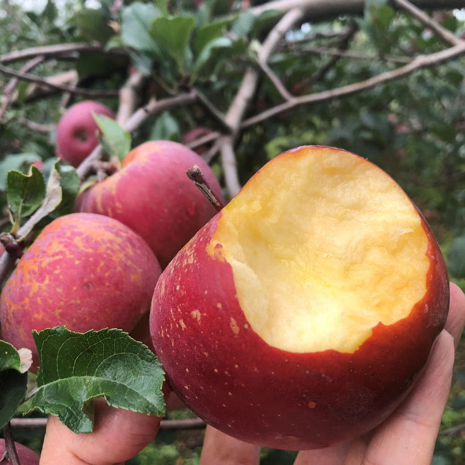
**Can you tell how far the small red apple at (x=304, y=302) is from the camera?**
Maybe 19.0 cm.

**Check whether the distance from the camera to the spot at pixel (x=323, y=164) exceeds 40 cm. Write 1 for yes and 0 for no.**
0

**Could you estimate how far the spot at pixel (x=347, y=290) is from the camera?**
The camera is 19.3 cm from the spot at pixel (x=347, y=290).

